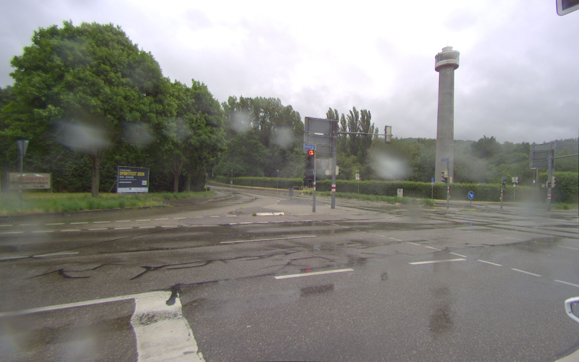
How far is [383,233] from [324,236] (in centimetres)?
1182

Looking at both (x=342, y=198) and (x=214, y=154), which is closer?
(x=214, y=154)

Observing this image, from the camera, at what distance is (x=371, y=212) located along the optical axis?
56.1 feet

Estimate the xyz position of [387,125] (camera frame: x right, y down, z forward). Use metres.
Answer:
(7.44, -4.33, 23.17)

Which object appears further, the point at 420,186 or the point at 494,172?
the point at 494,172

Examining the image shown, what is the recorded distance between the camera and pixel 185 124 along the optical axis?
27104mm

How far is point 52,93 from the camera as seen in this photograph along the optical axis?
1736cm

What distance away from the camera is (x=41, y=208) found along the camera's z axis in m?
12.9

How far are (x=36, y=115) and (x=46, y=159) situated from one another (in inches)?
861

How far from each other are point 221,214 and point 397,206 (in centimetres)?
2349

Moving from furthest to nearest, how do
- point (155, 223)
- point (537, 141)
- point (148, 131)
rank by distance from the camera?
point (537, 141) → point (148, 131) → point (155, 223)

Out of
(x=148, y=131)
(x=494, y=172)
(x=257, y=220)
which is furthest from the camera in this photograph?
(x=494, y=172)

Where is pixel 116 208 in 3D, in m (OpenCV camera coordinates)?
(-9.09, 1.28, 15.39)

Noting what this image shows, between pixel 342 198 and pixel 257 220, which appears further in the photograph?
pixel 342 198

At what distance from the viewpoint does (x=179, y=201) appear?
2146cm

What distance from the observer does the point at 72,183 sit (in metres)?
35.3

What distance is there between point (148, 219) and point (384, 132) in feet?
58.1

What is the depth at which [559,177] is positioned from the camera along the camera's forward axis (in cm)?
3787

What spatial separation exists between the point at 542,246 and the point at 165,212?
13690 mm

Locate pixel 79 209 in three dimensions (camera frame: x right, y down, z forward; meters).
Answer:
(-10.02, 1.19, 14.03)

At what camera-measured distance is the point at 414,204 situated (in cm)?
2925

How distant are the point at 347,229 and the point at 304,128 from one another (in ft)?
38.6

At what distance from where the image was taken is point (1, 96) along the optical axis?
3540 cm
